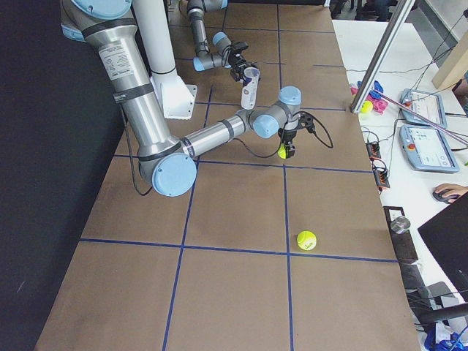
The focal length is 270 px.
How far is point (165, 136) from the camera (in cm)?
67.1
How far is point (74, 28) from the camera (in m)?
0.63
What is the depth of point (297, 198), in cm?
114.5
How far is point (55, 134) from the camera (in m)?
0.97
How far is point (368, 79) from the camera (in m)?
1.27
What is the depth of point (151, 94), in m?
0.63
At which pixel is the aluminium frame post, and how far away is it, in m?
(368, 82), 1.274 m
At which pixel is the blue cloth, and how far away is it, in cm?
(378, 88), 170.8 cm
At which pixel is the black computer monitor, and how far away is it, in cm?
(444, 237), 89.5 cm
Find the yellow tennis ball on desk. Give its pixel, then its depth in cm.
(367, 107), 155.6 cm
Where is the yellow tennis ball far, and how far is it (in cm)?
(306, 240), 97.8 cm
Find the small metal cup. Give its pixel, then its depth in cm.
(398, 224), 108.4 cm
